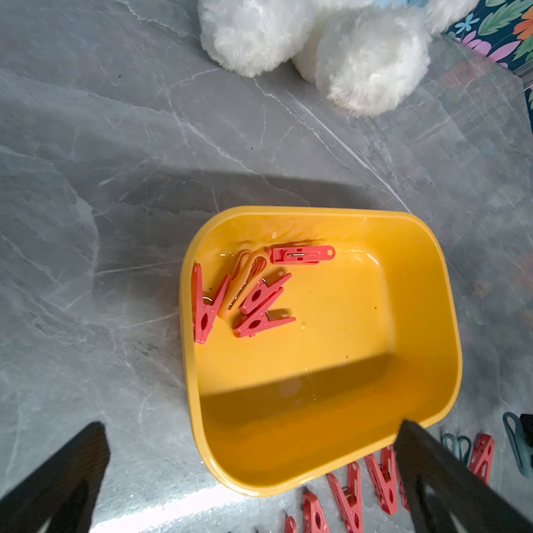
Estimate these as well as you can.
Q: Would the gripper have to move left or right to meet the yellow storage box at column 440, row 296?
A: right
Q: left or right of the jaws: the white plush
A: right
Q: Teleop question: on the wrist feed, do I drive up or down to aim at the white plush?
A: up
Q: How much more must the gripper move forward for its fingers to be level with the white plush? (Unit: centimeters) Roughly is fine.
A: approximately 18 cm
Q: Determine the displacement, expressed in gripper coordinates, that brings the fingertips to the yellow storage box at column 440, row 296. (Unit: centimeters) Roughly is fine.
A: 16 cm right, 5 cm down, 16 cm forward
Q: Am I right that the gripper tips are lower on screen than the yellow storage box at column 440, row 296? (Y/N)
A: Y
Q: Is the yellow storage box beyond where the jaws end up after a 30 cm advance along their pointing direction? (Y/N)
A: N
